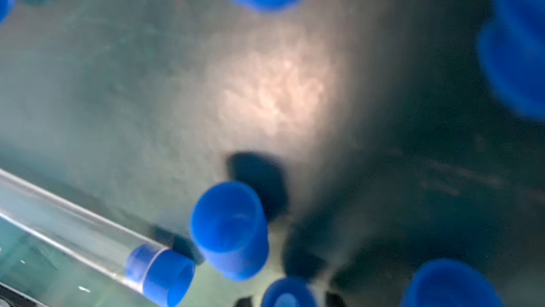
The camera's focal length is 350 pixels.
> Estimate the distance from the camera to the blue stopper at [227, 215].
I'd say 7.0 centimetres.
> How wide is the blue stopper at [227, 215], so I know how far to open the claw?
Best guess: 1.5 centimetres.
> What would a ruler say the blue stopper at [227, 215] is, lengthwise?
Around 2.1 centimetres, longest side.
